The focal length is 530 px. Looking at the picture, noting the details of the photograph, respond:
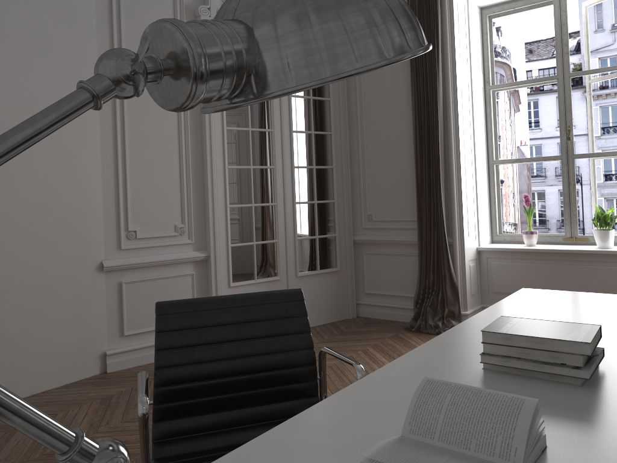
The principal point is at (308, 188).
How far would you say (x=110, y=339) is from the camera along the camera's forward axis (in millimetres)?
3953

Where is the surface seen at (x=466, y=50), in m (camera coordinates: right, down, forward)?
(1.47, -1.28, 4.96)

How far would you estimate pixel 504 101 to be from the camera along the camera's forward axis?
7823 millimetres

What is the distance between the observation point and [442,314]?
4.65m

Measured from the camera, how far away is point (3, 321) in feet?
11.1

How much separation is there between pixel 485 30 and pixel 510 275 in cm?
238

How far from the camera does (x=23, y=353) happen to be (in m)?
3.46

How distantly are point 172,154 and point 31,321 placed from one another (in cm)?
157

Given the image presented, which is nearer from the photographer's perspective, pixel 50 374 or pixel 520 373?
pixel 520 373

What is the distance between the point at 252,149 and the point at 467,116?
6.56 ft

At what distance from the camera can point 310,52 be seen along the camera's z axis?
406mm

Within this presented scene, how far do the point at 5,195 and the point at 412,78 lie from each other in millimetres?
3432

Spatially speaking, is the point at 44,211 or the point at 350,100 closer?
the point at 44,211

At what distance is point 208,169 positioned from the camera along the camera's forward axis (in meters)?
4.40

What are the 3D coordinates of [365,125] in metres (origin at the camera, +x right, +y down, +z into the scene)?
(0.57, -0.63, 5.32)

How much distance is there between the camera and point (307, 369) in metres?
1.68

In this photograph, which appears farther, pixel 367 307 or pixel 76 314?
pixel 367 307

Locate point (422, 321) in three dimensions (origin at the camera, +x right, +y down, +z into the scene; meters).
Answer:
(1.00, 1.17, 4.69)

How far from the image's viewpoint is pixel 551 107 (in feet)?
24.7

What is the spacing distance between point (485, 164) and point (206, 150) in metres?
2.71

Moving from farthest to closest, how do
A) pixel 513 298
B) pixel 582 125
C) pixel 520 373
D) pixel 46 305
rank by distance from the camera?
pixel 582 125, pixel 46 305, pixel 513 298, pixel 520 373

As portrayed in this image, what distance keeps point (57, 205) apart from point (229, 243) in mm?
1397

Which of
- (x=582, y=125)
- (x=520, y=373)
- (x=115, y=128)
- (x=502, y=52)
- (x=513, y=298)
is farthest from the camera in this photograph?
(x=502, y=52)
